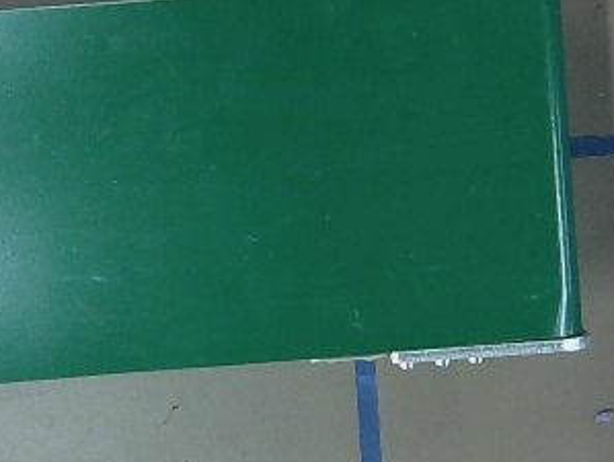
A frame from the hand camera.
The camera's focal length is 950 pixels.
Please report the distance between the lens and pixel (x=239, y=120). Looks like 38.1 cm.
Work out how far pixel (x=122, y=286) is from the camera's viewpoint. About 39.1 cm.
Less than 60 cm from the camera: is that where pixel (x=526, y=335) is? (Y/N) Y.
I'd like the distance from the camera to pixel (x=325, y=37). 37.5 cm, roughly.
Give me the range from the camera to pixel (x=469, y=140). Approximately 37.8 cm.
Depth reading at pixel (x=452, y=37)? That's 37.2 cm.
